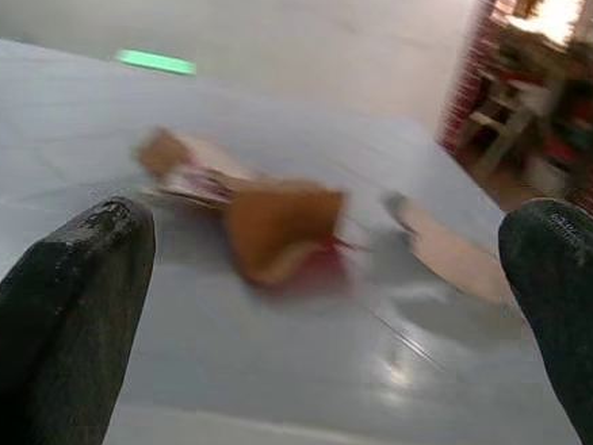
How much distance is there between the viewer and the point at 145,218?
0.324ft

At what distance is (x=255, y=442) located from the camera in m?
0.24

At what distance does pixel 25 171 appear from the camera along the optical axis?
16.89 inches

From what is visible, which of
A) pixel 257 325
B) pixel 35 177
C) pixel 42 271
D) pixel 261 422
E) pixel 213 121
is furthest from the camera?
pixel 213 121

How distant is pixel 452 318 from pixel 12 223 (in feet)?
0.95

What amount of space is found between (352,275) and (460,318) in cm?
7.5

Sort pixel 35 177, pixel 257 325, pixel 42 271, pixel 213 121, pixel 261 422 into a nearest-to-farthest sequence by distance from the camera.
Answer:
pixel 42 271 → pixel 261 422 → pixel 257 325 → pixel 35 177 → pixel 213 121

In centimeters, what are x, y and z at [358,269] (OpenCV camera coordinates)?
(4.3, 3.3, 39.3)

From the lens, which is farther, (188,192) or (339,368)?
(188,192)

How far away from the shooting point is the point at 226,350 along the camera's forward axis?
28.2cm

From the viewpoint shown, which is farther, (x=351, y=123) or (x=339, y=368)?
(x=351, y=123)

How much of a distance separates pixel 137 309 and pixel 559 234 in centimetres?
6.8

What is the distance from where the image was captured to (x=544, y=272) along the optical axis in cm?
8.9

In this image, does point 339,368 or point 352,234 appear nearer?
point 339,368

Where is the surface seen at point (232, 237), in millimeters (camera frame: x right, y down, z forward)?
(-42, 9, 363)

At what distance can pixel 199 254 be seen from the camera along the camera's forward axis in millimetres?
362

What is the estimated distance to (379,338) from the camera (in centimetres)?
32.5

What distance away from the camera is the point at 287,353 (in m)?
0.29

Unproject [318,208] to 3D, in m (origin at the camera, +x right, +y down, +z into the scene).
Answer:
(0.016, -0.010, 0.392)

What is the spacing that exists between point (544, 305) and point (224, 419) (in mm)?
181

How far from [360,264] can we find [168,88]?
56.2cm

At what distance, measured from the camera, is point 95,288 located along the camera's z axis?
0.232 feet

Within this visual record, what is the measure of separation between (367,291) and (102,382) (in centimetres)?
30.6
